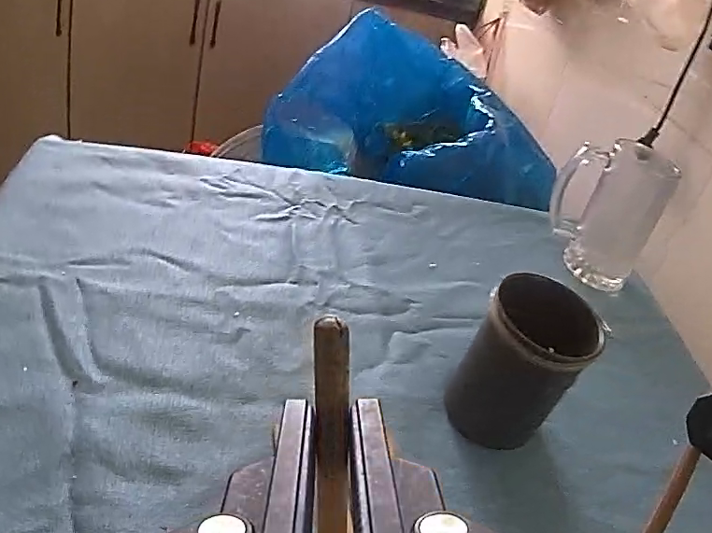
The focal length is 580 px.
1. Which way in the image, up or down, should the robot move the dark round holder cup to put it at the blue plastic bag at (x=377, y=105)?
up
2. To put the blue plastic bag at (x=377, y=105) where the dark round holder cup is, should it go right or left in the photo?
right
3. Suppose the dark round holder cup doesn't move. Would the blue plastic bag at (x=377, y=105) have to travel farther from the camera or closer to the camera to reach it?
closer
